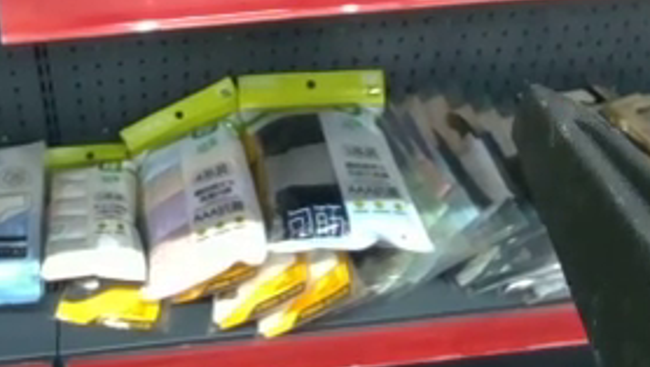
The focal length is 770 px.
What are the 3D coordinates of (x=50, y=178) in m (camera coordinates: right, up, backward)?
(-0.295, 0.004, -0.798)

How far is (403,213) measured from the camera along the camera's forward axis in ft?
2.481

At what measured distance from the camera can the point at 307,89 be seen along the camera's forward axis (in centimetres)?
85.8

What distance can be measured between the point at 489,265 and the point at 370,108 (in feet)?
0.660

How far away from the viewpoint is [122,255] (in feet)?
2.398

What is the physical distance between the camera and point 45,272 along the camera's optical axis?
27.92 inches

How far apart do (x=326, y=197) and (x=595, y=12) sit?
0.435m

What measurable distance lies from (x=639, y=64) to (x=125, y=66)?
2.125ft

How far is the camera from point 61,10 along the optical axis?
0.404 metres

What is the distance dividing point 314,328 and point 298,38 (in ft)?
1.038

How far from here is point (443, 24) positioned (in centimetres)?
91.2

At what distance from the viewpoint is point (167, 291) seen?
2.364ft

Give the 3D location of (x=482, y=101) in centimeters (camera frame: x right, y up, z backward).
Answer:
(18.3, 10.0, -99.4)

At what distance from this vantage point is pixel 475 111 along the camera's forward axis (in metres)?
0.975

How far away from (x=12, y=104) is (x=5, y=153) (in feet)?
0.181

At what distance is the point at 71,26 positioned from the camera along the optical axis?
0.409 metres

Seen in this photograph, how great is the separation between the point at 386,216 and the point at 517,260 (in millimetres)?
161

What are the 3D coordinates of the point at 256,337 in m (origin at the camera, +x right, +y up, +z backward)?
(-0.068, -0.145, -0.742)
